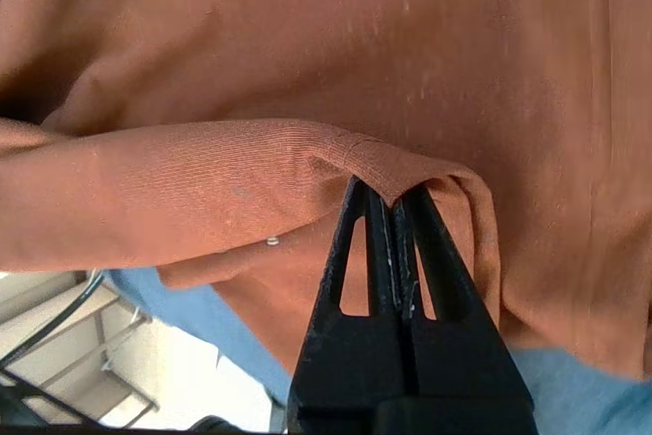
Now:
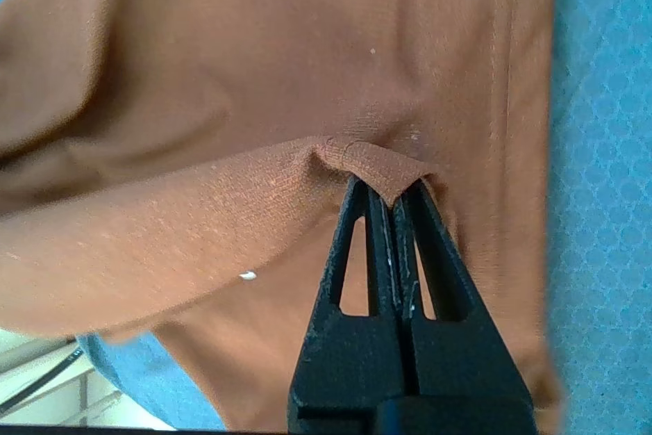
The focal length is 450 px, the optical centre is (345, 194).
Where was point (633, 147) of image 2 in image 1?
out of view
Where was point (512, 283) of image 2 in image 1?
[595, 142]
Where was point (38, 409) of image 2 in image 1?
[59, 346]
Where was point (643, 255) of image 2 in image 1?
out of view
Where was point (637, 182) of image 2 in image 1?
out of view
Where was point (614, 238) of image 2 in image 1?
out of view
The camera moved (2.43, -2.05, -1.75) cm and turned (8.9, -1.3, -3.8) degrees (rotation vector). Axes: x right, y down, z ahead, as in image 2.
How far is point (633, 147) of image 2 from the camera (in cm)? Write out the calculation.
Match in image 1: out of view, so can't triangulate
Depth by eye ≈ 14.9 cm
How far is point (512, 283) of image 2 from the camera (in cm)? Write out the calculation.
Match in image 1: (595, 142)
Lens distortion: small
Without the rotation = (595, 142) rotated by (-8.9, 1.3, 3.8) degrees = (608, 229)
Shift in x = 608 − 512 = 96 px
Pixels from centre = 608 − 345 = 263 px
Depth = (focal length × move right − pixels from centre × move ahead) ÷ shift = (450 × 2.43 − 263 × (-1.75)) ÷ 96 = (1093.5 − (-460.25)) ÷ 96 = 1553.75 ÷ 96 = 16.2 cm
